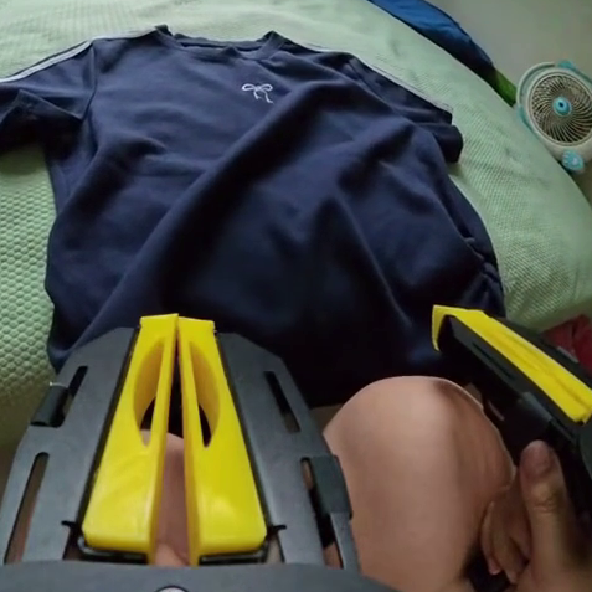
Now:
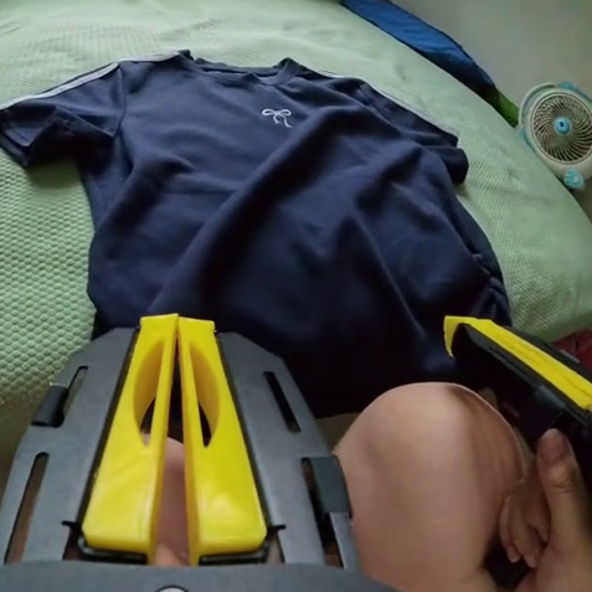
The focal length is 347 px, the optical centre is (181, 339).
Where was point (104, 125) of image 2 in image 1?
[72, 107]
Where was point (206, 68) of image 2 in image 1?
[185, 44]
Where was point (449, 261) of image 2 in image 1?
[440, 245]
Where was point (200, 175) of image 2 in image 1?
[171, 156]
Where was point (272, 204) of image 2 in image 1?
[247, 184]
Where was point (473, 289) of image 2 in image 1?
[464, 276]
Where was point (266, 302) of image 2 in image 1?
[236, 291]
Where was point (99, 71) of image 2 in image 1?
[72, 50]
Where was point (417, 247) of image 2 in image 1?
[405, 230]
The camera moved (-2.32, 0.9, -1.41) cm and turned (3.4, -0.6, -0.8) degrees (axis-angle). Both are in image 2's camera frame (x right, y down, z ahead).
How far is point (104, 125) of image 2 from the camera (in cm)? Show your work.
Match in image 1: (72, 107)
Lens distortion: too large to triangulate
Depth by eye ≈ 33.8 cm
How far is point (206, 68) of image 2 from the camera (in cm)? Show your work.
Match in image 1: (185, 44)
Lens distortion: too large to triangulate
Depth by eye ≈ 43.3 cm
